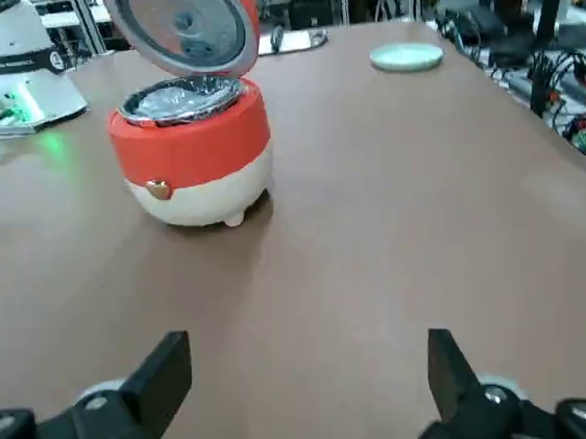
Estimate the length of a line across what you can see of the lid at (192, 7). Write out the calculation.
True size ≈ 16.5 cm
Edge pixels: (107, 7), (255, 7)
Size in the image = 255 - 107 = 148 px
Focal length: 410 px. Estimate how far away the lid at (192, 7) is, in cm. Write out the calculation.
Depth = focal length × true size / size in the image = 410 × 16.5 / 148 = 45.7 cm
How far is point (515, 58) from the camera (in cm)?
97.6
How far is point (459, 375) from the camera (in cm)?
10.6
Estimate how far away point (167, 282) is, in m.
0.438
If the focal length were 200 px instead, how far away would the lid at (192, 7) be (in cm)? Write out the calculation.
Depth = focal length × true size / size in the image = 200 × 16.5 / 148 = 22.3 cm
